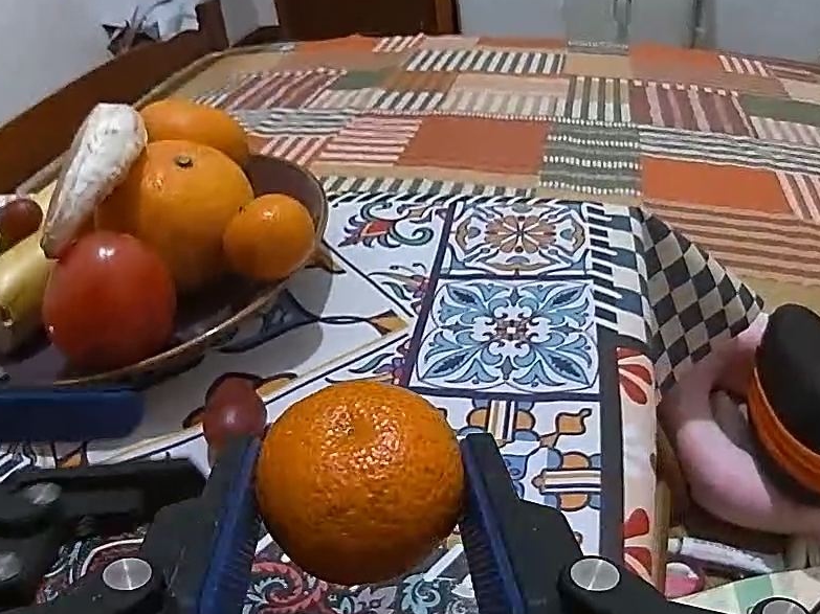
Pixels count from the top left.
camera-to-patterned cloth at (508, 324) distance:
23.8 centimeters
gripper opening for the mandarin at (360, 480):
3.6 centimeters
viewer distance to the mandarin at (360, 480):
10.0 centimeters
